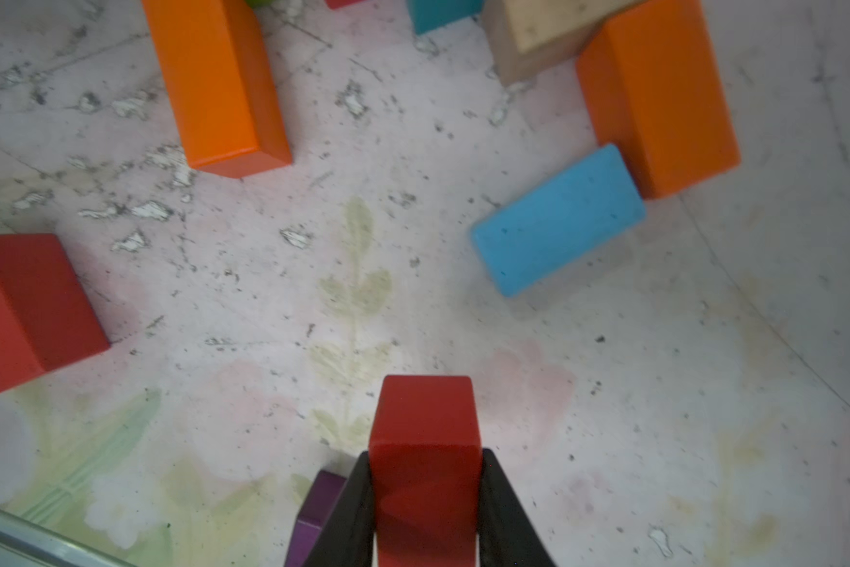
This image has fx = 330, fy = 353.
Q: Say whether the arm needs to shift left or right to align with the orange block near <648, 66>.
A. left
B. right
A: B
Q: in my own camera frame should I move up or down so I'm pointing straight at the red block near <425, 446>
A. up
B. down
A: A
Q: The red block near <425, 446>, left or right of the fingertips, and how much?
A: 0.001 metres to the right.
Q: How far to go forward till I'm level with the orange block near <648, 66>?
A. 0.037 metres
B. 0.066 metres
A: B
